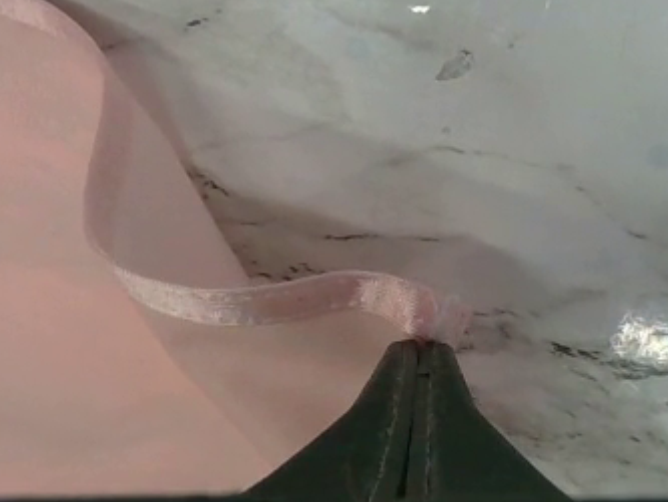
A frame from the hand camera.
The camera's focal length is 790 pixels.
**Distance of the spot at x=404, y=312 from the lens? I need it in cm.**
16.1 centimeters.

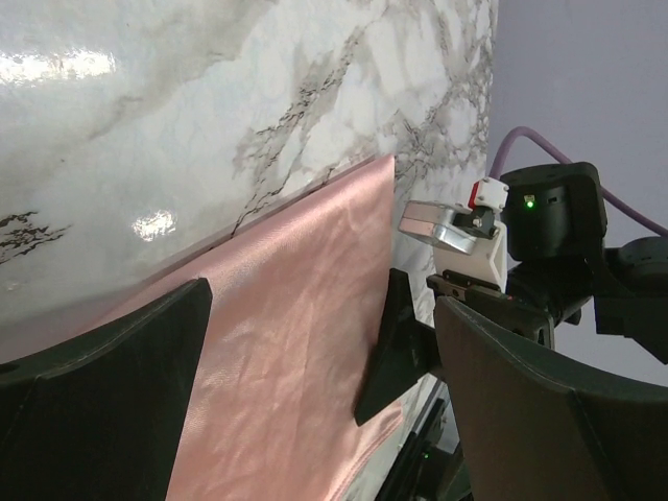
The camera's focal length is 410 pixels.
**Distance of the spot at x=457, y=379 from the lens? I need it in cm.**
12.2 centimeters.

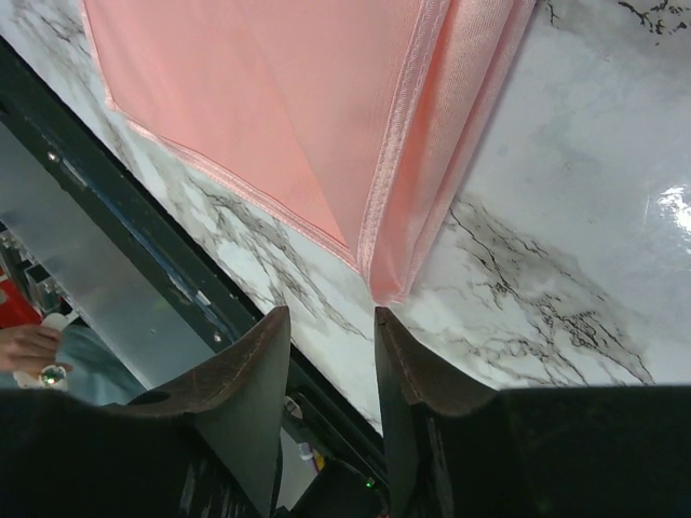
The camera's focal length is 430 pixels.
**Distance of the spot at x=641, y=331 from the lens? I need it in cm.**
15.5 centimeters.

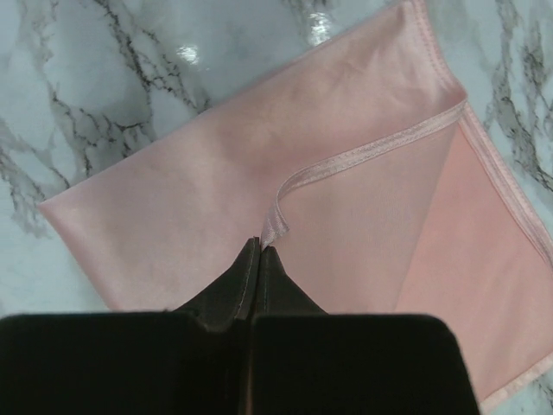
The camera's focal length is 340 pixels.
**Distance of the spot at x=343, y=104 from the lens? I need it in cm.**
20.2 centimeters.

